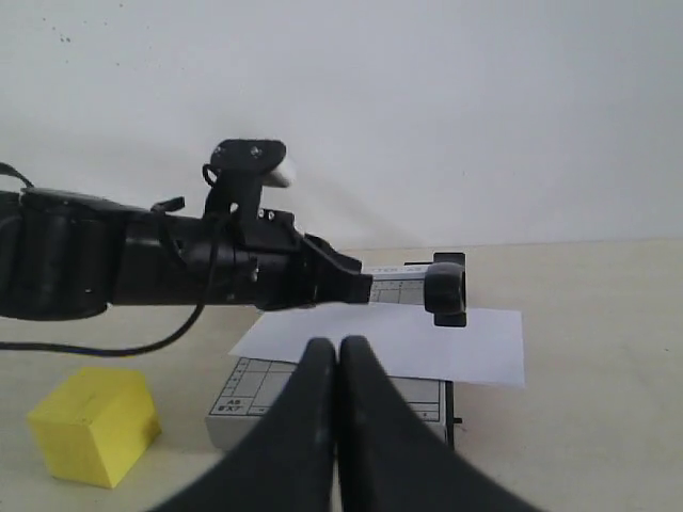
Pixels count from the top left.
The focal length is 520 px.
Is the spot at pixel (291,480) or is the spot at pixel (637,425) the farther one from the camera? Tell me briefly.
the spot at pixel (637,425)
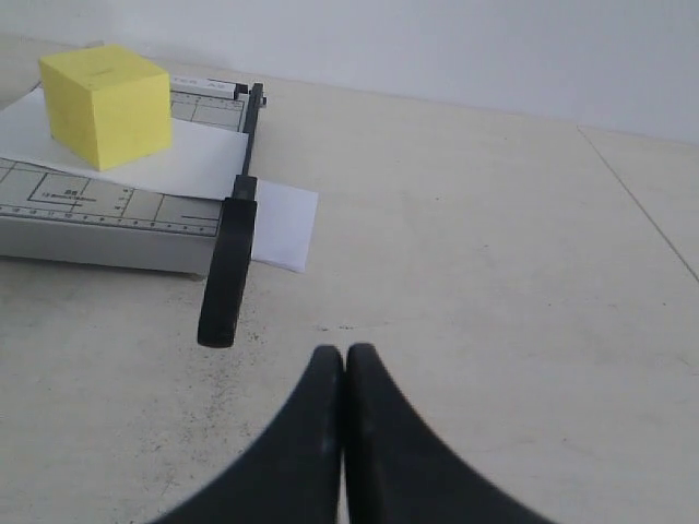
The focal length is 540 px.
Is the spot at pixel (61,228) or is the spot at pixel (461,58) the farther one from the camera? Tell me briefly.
the spot at pixel (461,58)
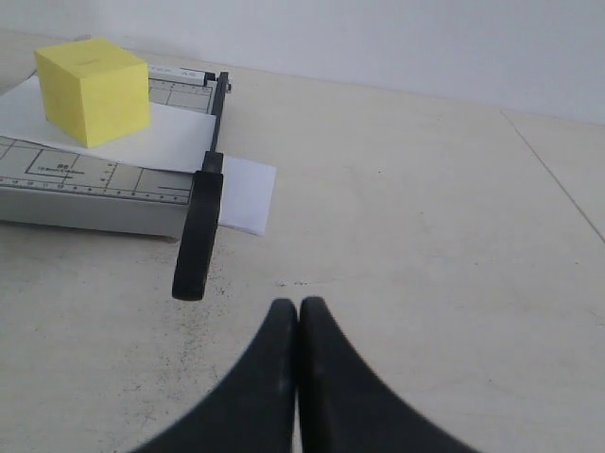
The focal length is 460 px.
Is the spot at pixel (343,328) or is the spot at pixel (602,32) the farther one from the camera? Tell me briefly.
the spot at pixel (602,32)
